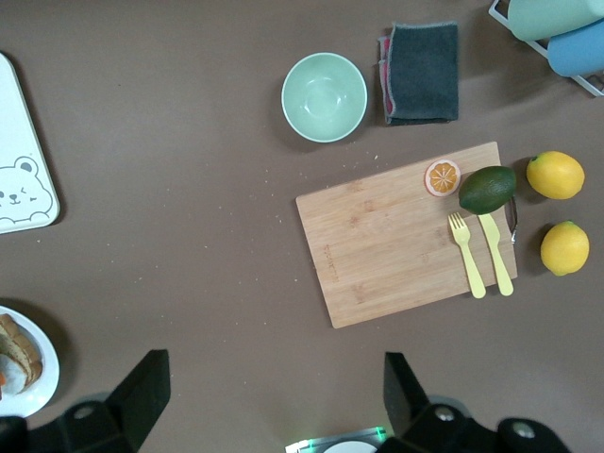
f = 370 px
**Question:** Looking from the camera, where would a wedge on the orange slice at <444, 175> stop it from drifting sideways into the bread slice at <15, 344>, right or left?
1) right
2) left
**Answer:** 2)

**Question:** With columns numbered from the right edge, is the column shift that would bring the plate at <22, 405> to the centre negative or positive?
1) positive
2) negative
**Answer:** 2)

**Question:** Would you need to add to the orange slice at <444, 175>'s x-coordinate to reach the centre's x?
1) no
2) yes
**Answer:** 1)

